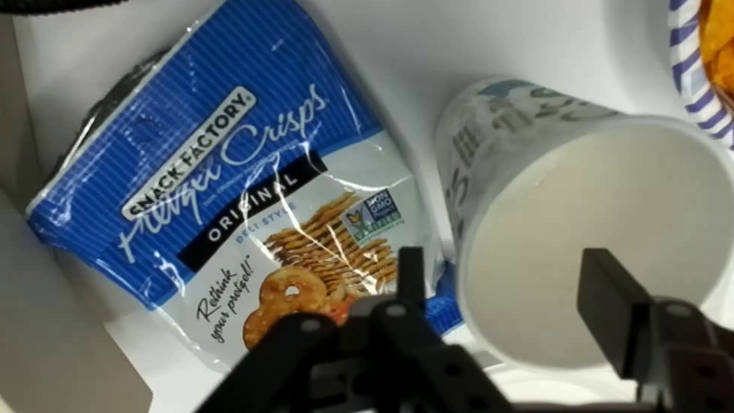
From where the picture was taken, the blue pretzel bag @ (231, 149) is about 9 inches away.
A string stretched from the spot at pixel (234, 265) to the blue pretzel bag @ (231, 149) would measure 2 inches.
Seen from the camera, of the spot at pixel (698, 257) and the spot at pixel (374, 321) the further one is the spot at pixel (698, 257).
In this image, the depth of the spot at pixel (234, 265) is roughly 10 inches.
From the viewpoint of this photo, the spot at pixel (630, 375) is 5 inches away.
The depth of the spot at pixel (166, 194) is 9 inches.
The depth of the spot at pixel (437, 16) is 9 inches.
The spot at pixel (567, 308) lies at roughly 8 inches from the camera.
